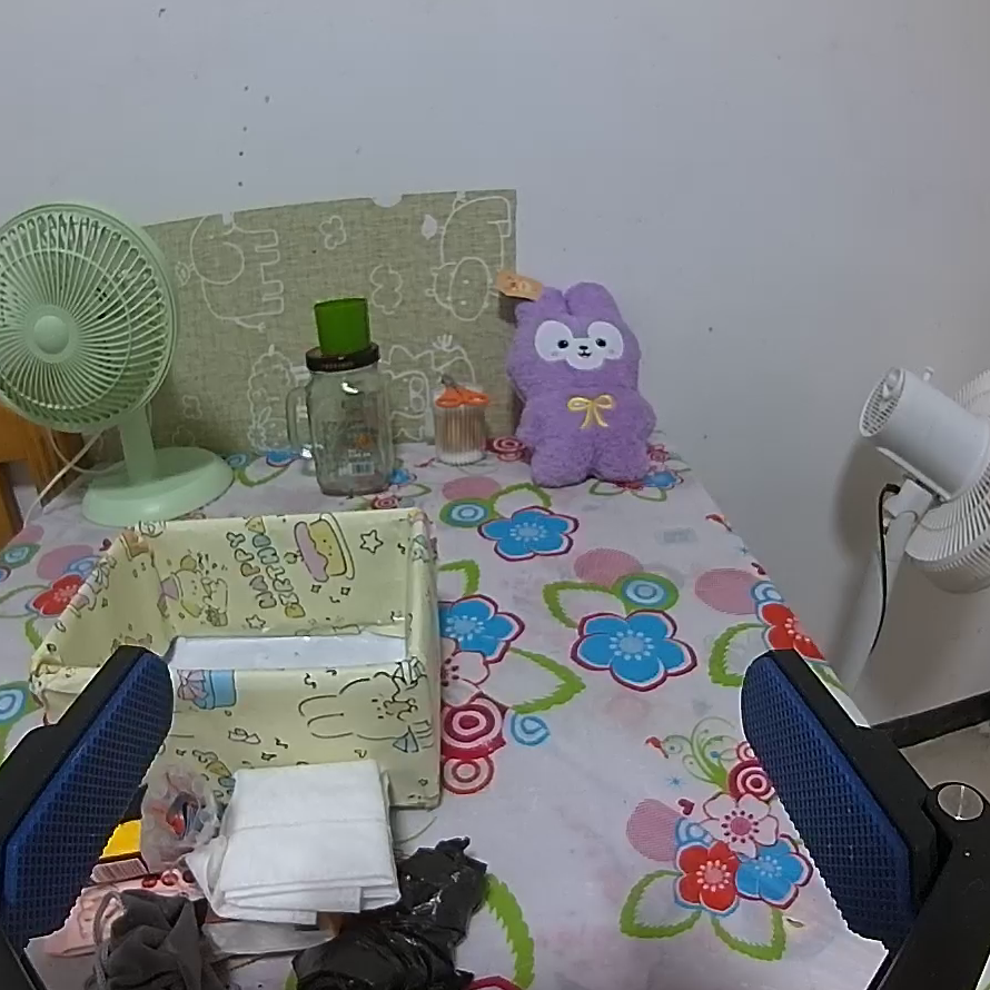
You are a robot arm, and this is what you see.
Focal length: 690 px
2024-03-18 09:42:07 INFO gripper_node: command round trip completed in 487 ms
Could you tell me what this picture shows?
A table with a flowery cloth holds a fabric box, a glass mug, a plush toy, a green fan and some bags and folded cloth, with a white fan standing off to the right.

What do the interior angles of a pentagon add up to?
540 degrees.

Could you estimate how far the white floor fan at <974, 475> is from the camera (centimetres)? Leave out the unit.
60.9

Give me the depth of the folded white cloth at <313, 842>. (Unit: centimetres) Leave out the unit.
22.7

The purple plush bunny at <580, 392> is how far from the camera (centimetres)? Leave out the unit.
64.9

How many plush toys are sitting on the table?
Just one.

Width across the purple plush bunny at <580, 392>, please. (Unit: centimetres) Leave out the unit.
12.1

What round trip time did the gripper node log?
The gripper node logged a round trip of 487 ms.

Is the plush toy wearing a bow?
Yes, a yellow one.

